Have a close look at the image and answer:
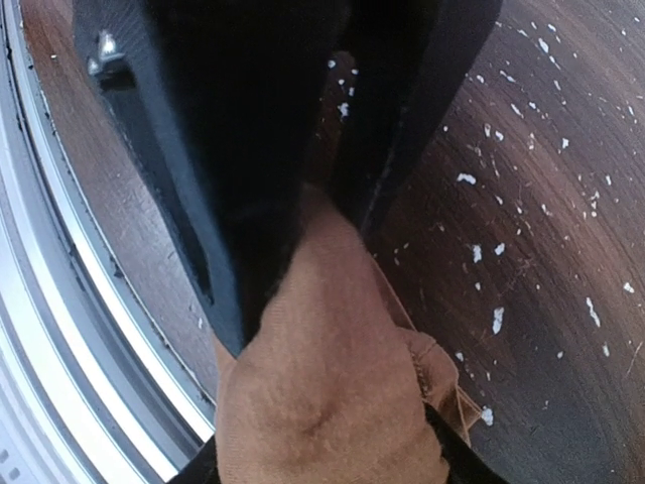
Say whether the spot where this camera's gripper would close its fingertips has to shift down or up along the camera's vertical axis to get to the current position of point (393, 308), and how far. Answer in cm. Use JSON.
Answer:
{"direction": "up", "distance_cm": 3.4}

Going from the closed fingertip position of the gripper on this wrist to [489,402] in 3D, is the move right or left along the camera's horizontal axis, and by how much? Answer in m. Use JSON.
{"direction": "right", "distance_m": 0.051}

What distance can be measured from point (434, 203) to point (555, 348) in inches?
2.60

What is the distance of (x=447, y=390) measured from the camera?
0.089 metres

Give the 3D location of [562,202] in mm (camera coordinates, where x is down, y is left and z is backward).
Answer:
(-13, -83, -100)

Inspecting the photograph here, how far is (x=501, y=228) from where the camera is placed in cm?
10.1

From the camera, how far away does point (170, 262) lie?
10.6cm

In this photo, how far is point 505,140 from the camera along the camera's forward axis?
0.104 meters

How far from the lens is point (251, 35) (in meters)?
0.024

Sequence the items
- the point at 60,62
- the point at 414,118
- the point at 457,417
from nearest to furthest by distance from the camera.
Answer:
the point at 414,118 < the point at 457,417 < the point at 60,62

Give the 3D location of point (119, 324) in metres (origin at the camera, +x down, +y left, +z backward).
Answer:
(0.032, 0.079, -0.112)

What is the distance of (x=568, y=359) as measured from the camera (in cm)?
9.4

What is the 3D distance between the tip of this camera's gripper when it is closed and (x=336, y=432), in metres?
0.049

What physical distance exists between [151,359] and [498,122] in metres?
0.149

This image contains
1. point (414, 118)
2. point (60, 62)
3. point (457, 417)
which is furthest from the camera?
point (60, 62)

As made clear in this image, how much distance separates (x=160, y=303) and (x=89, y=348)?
0.042m

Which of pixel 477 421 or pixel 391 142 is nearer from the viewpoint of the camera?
pixel 391 142

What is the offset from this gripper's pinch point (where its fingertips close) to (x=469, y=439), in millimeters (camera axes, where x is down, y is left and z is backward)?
(11, -45, -1)

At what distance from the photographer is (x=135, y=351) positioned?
0.356ft

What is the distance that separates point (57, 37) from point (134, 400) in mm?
191

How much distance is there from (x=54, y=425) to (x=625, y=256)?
245 millimetres

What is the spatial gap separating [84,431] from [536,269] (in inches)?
7.20

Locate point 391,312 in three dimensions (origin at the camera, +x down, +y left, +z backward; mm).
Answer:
(22, -19, -100)

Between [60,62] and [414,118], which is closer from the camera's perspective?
[414,118]

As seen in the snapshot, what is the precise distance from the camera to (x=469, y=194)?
0.337 feet

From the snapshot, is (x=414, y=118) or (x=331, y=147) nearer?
(x=414, y=118)

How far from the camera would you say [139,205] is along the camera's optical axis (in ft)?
0.359
